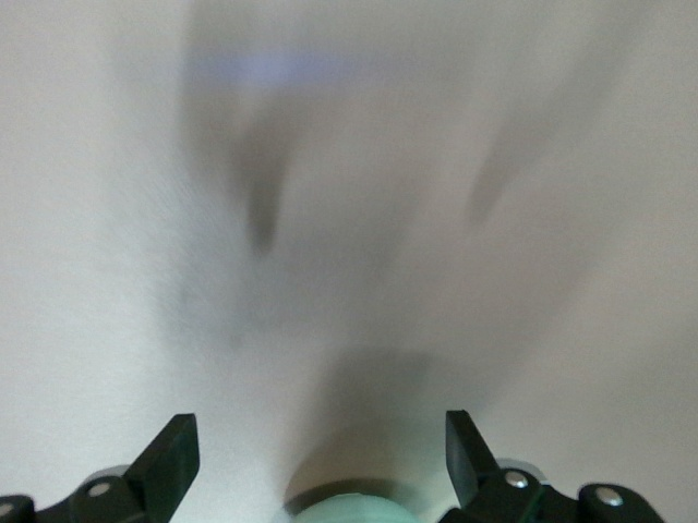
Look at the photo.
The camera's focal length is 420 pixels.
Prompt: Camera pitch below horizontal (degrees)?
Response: 55

